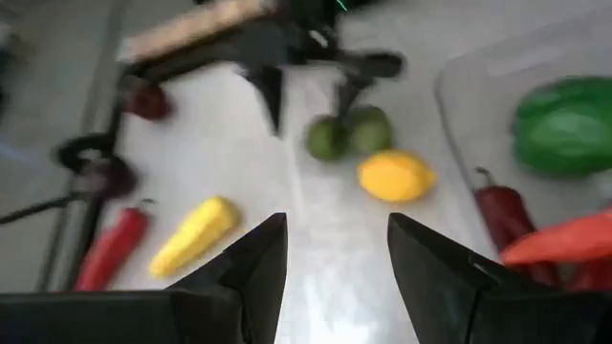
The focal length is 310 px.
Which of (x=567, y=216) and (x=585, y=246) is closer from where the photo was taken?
(x=585, y=246)

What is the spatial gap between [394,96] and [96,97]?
2552mm

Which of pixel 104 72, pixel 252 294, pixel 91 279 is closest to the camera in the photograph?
pixel 252 294

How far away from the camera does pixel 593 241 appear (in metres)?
0.194

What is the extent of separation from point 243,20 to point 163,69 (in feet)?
0.544

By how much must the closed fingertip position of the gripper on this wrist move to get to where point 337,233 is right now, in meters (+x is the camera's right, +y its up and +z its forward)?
(0.019, -0.041, 0.210)

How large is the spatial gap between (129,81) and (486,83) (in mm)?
573

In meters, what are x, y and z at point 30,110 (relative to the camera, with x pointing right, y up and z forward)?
(-2.248, 0.521, 2.466)

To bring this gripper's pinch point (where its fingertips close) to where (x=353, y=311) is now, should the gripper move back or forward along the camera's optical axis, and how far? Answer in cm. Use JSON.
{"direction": "forward", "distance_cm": 17.3}

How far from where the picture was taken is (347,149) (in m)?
0.359

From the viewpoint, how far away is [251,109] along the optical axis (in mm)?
443

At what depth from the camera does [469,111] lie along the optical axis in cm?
33.1

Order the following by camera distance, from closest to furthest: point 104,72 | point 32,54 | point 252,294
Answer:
point 252,294
point 104,72
point 32,54

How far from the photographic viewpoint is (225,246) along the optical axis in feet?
1.165

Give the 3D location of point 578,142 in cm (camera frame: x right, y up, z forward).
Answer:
(20.1, 2.4, 22.8)

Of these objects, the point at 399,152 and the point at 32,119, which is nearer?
the point at 399,152

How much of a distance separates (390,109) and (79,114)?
2.579 m

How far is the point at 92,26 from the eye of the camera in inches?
109.61

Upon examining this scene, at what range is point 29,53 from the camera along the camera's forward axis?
9.663 feet

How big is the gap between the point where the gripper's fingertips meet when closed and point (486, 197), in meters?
0.207

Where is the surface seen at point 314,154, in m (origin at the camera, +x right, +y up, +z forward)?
(0.006, 0.023, 0.348)

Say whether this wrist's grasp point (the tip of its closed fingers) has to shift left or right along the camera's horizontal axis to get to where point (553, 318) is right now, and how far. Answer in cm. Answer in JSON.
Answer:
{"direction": "right", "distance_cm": 2.3}

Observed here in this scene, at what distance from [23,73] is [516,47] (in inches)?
150.88

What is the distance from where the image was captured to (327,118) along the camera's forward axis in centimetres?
33.9

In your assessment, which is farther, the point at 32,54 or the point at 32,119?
the point at 32,54

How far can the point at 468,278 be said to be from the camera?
2.43 inches

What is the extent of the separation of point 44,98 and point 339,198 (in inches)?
122.98
